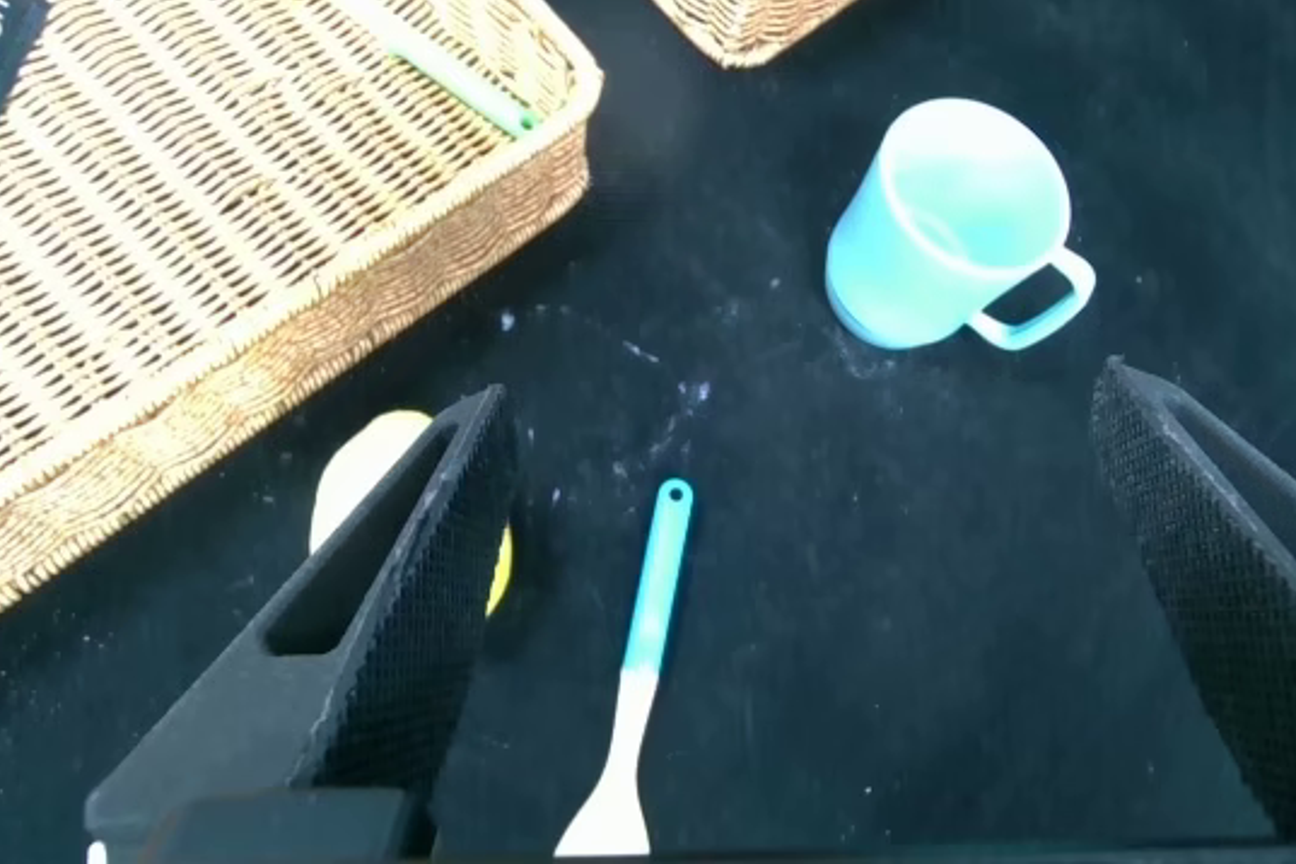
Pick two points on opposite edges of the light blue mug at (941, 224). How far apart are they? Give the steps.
Real span ≈ 9.3 cm
Edges: (838, 224), (1067, 224)
Span in pixels = 1067 − 838 = 229 px
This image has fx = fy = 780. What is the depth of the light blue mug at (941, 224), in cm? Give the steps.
Depth = focal length × real span / span in pixels = 780 × 9.3 / 229 = 31.7 cm
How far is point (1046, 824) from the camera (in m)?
0.330
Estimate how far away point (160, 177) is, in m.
0.317
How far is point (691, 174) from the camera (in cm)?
38.4
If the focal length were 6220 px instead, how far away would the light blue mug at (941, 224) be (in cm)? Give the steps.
Depth = focal length × real span / span in pixels = 6220 × 9.3 / 229 = 252.6 cm
